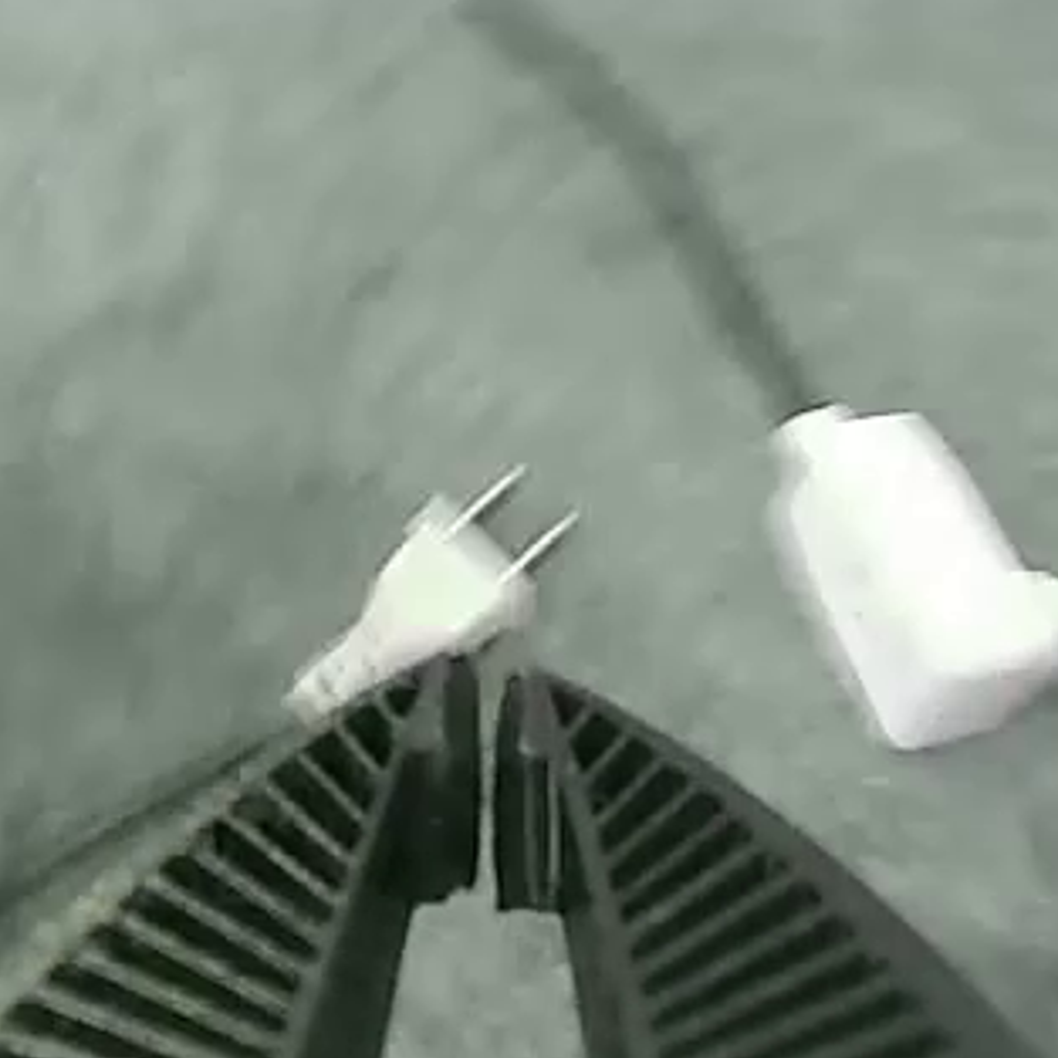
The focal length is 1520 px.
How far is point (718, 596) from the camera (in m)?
0.254
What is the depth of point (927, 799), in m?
0.240
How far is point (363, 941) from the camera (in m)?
0.100
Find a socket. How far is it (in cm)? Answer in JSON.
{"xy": [921, 579], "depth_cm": 23.0}
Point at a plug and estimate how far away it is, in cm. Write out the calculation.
Location: (441, 586)
Endpoints: (378, 570), (482, 645)
Size in pixels = √((482 − 378)² + (645 − 570)²) = 128 px
Actual size ≈ 2.1 cm
Depth = focal length × actual size ÷ size in pixels = 1520 × 2.1 ÷ 128 = 24.9 cm
